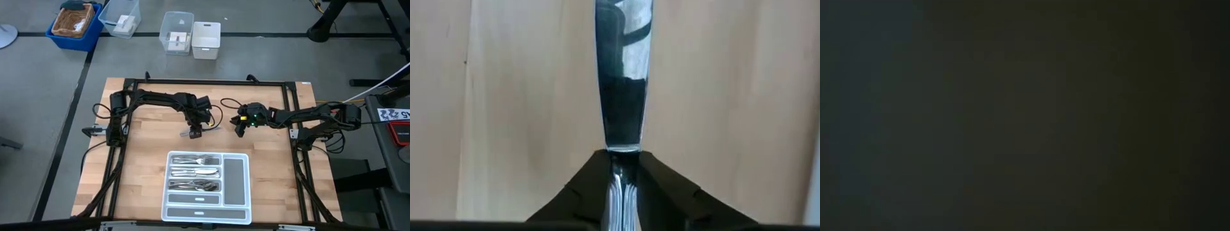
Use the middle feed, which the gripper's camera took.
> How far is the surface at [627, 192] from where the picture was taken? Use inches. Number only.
3.9
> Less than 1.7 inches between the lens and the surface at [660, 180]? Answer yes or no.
No.
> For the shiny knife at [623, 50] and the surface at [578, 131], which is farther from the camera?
surface at [578, 131]
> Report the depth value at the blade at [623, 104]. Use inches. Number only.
3.8
